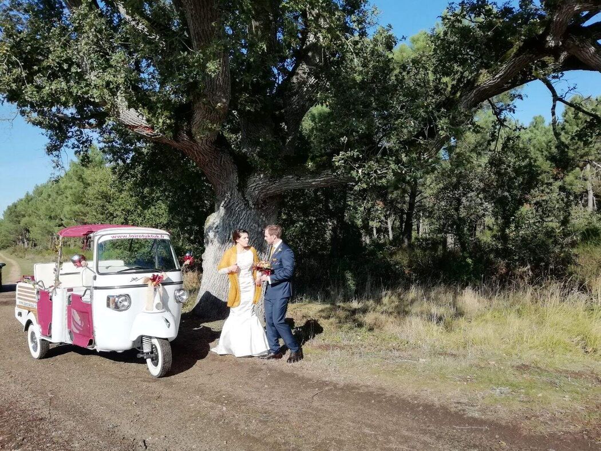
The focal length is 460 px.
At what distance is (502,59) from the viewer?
947 cm

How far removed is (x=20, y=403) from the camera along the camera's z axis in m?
5.54

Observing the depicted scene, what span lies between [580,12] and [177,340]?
986 cm

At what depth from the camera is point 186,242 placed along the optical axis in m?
18.2

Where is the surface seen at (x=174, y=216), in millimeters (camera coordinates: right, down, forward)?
(-4864, -366, 17719)

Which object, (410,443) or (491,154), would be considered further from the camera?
(491,154)

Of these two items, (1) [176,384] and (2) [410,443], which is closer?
(2) [410,443]

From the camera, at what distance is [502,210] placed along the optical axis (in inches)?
631

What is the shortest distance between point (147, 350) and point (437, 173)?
36.6 feet

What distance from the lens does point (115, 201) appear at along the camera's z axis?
75.5ft

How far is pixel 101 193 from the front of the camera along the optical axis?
87.2ft

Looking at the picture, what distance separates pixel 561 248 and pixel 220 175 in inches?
449

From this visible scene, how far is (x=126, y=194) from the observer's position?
21.2m

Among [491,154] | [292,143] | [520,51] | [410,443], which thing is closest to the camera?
[410,443]

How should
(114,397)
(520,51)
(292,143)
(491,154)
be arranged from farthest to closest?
(491,154)
(292,143)
(520,51)
(114,397)

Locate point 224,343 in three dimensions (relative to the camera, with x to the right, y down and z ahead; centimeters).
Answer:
(-127, 196, 760)

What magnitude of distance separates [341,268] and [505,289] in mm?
5999

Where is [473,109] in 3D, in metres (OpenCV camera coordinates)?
(3.82, -2.57, 10.14)

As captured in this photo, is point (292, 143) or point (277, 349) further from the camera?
point (292, 143)

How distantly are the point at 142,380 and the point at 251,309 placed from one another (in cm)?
193

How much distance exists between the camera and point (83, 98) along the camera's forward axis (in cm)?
1030

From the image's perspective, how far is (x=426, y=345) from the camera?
7922 millimetres

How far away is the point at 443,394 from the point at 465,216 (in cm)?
1263
